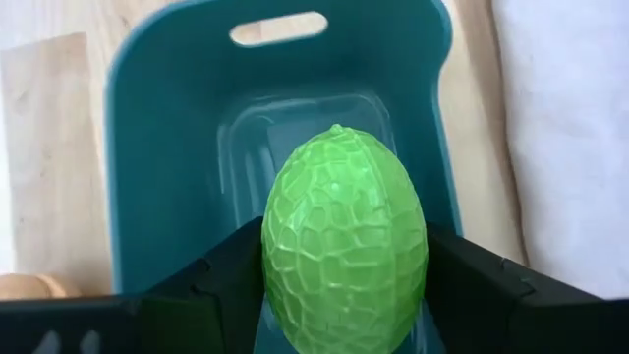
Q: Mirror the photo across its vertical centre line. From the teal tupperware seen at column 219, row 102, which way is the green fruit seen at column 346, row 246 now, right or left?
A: left
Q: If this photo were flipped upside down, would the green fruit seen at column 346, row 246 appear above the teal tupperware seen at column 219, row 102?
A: yes
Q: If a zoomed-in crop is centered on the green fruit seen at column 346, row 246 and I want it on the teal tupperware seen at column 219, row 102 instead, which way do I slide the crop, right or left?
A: left
